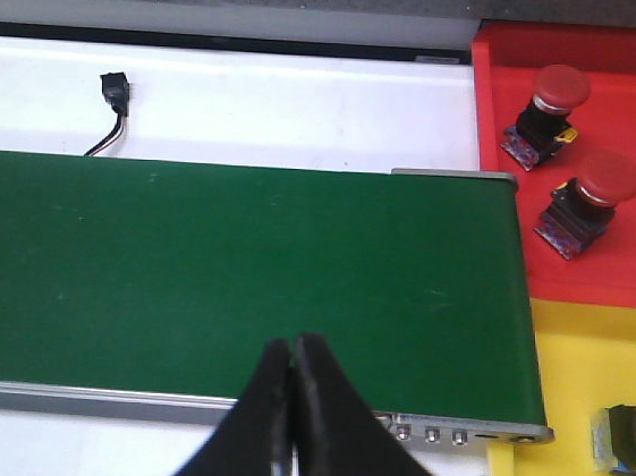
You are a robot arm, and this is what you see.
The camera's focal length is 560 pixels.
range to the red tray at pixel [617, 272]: 39 cm
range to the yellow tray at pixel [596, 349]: 37 cm
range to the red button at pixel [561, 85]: 38 cm
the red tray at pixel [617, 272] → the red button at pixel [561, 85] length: 14 cm
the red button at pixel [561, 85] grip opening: 4 cm
